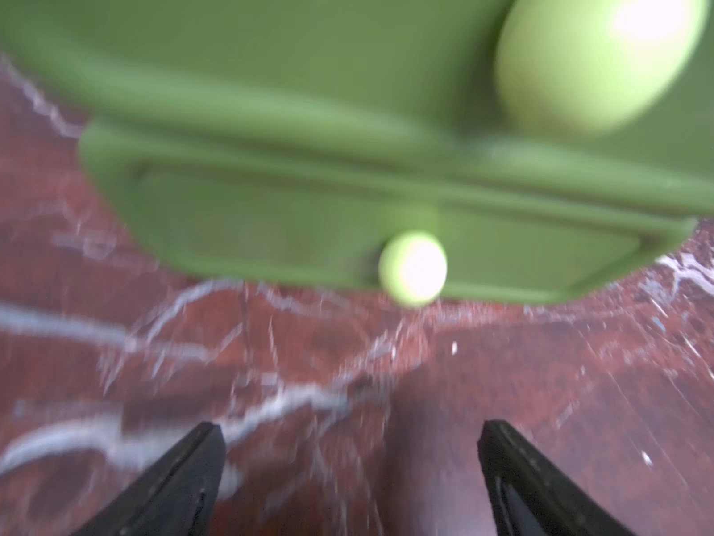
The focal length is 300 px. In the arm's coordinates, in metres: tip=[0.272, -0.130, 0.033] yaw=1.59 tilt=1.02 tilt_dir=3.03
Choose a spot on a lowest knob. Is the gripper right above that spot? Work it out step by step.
Lowest knob: at (413, 268)
Spot straight below the gripper: (338, 440)
Error right in the picture ~ 0.013 m
Error up in the picture ~ 0.041 m
Picture right, in the arm's axes = (cos(yaw), sin(yaw)) = (cos(1.59), sin(1.59)) = (-0.019, 1.000)
Picture up, in the arm's axes = (-sin(yaw), cos(yaw)) = (-1.000, -0.019)
Move = error right * picture right + error up * picture up = 0.013 * (-0.019, 1.000) + 0.041 * (-1.000, -0.019) = (-0.041, 0.012) m
Goal = tip + move = (0.272, -0.130) + (-0.041, 0.012) = (0.231, -0.118) m
Distance to move = sqrt((-0.041)**2 + 0.012**2) = 0.043 m
Lined up (within 0.02 m)? 0.043 >= 0.02, so no
